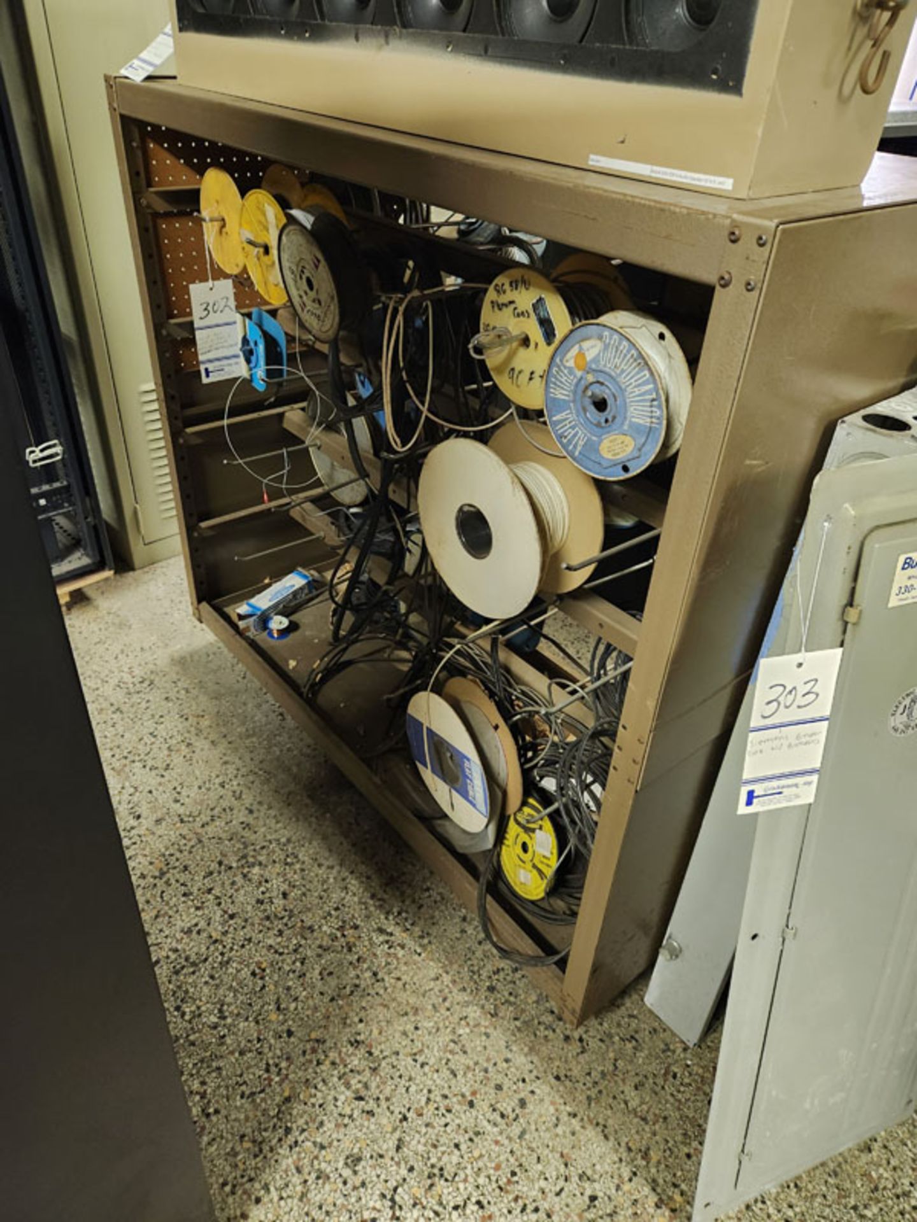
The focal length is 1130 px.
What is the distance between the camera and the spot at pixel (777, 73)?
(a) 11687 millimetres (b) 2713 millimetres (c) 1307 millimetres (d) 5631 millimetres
c
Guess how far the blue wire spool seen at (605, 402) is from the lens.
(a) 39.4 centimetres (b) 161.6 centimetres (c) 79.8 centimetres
b
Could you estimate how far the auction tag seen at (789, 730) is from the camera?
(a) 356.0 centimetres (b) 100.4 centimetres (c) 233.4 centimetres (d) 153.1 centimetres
d
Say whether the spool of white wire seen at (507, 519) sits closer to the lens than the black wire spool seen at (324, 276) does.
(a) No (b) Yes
b
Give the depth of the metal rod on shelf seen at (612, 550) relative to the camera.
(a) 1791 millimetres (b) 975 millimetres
a
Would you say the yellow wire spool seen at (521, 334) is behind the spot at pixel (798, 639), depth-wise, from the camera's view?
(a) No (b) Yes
b
